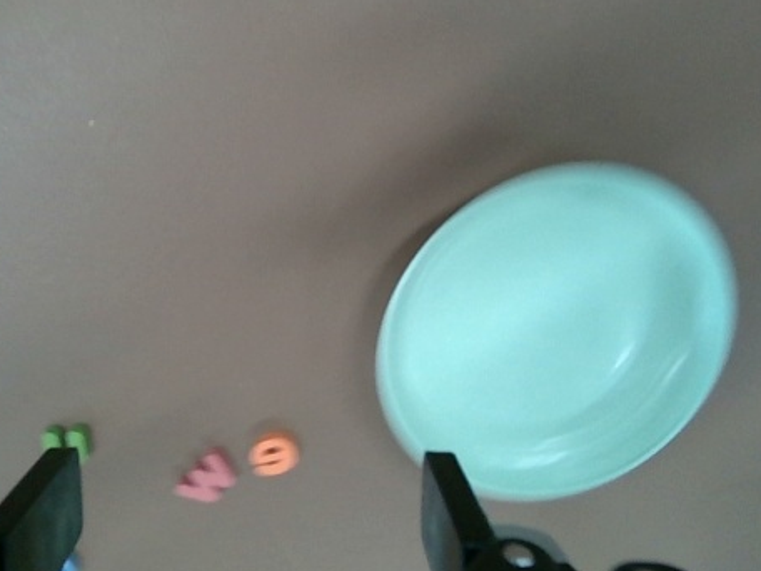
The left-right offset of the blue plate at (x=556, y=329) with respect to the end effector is 6 inches right.
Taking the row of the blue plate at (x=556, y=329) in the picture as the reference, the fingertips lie below it.
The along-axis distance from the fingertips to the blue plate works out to 8 inches.
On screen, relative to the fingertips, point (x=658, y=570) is lower.
